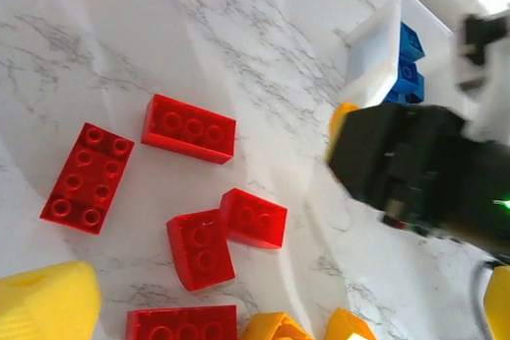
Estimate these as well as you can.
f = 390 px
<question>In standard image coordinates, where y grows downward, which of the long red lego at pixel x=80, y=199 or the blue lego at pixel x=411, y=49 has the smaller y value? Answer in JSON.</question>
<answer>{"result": "the blue lego"}</answer>
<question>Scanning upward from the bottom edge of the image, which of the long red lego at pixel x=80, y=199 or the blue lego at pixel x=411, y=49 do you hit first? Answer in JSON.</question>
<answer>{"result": "the long red lego"}</answer>
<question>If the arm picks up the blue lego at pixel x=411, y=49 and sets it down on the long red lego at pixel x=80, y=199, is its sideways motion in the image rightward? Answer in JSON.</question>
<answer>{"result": "no"}</answer>
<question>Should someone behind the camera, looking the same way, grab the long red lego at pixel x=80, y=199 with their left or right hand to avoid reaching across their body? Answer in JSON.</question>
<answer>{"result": "left"}</answer>
